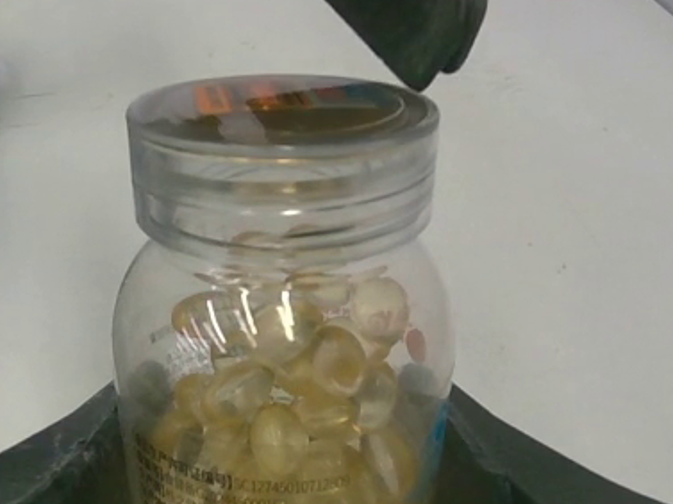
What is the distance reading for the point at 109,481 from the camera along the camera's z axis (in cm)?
9.6

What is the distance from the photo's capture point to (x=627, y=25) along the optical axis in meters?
0.742

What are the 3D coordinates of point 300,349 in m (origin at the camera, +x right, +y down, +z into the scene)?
(-0.004, 0.012, 0.085)

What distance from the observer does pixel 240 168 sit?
0.080 m

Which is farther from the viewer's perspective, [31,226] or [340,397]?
[31,226]

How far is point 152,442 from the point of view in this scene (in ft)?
0.300

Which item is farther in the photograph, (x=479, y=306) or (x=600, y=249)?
(x=600, y=249)

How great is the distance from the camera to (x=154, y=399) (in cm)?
9.0

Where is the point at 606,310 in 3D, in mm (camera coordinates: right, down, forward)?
(176, 39, 464)

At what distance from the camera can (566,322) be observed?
45.4 cm

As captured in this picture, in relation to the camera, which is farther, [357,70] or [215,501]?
[357,70]

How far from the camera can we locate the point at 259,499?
0.085 metres

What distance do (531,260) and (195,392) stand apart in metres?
0.432

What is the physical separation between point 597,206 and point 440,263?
143mm

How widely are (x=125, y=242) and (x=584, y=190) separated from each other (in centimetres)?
34.6

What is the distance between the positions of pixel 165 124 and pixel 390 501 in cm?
5.7

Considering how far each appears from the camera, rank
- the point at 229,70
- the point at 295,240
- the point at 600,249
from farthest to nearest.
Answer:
the point at 229,70 → the point at 600,249 → the point at 295,240

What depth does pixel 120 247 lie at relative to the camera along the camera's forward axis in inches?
18.29

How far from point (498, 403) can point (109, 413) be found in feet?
1.091

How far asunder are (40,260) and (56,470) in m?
0.403

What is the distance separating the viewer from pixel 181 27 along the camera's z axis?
2.210 feet

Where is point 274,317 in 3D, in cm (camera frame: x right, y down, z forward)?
(-0.8, 0.8, 8.5)

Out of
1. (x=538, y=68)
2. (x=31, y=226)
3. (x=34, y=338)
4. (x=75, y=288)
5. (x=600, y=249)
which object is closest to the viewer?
(x=34, y=338)
